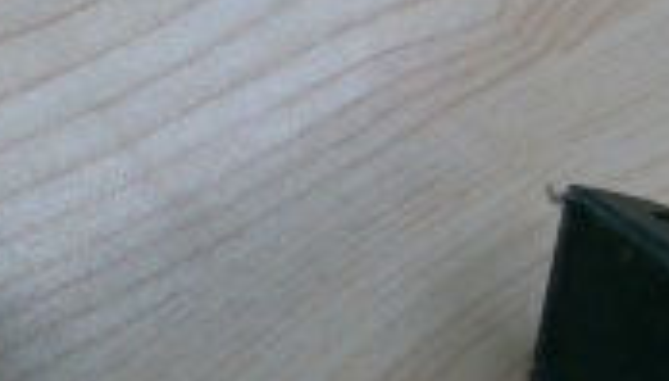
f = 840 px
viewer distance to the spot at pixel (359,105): 0.125 m.
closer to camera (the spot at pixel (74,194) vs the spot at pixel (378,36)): The spot at pixel (74,194).
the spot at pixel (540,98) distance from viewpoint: 0.131 m.
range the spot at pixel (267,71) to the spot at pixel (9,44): 0.038 m.
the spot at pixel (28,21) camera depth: 0.122 m.
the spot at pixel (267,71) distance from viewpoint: 0.125 m.
